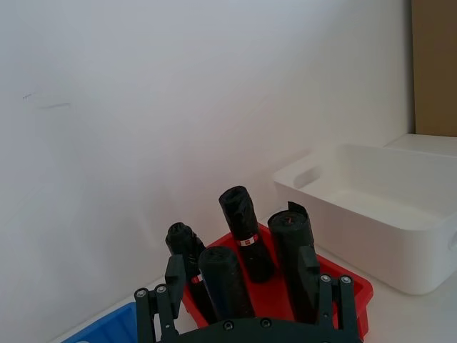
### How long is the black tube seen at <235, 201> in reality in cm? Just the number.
15.5

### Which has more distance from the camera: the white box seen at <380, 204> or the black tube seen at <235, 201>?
white box

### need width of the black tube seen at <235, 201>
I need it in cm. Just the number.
3.7

